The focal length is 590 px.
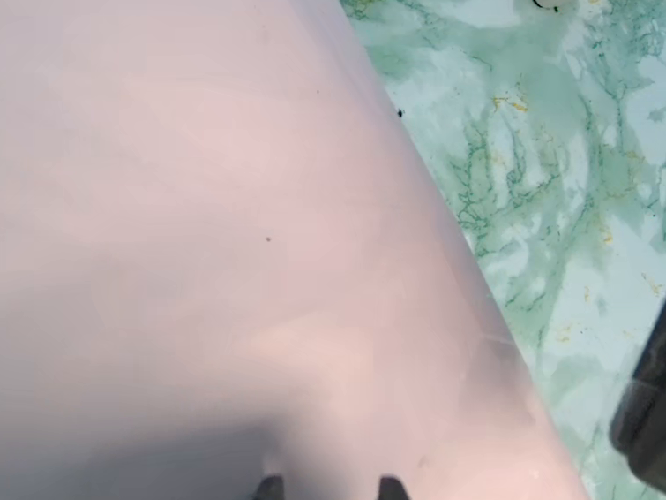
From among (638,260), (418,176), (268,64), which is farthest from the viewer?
(638,260)

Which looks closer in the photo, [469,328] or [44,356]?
[44,356]

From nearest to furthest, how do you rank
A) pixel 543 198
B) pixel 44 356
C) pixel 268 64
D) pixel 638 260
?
pixel 44 356
pixel 268 64
pixel 543 198
pixel 638 260

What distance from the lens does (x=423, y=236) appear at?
0.419 ft

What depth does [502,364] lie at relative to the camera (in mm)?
132

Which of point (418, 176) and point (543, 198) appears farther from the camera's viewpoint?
point (543, 198)

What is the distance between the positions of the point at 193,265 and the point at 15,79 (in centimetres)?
4.2

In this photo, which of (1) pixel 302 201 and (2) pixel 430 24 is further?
(2) pixel 430 24

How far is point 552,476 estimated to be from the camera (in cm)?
13.3

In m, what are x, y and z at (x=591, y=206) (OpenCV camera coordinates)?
(0.134, -0.023, 0.313)

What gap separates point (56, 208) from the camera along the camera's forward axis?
9.4cm

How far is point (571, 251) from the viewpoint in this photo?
29.6 centimetres

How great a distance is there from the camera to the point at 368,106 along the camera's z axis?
13.0 centimetres

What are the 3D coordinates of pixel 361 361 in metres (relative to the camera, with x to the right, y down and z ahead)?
(0.005, 0.018, 0.112)

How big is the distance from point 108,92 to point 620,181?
12.12 inches

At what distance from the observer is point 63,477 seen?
0.287 ft

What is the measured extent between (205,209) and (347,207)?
2.9 cm

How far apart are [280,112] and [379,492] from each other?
0.063 meters

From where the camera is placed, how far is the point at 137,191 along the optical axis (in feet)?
0.328

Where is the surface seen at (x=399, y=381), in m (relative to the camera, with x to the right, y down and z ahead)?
(0.012, 0.022, 0.116)

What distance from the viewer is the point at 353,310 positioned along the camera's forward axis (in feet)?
0.371
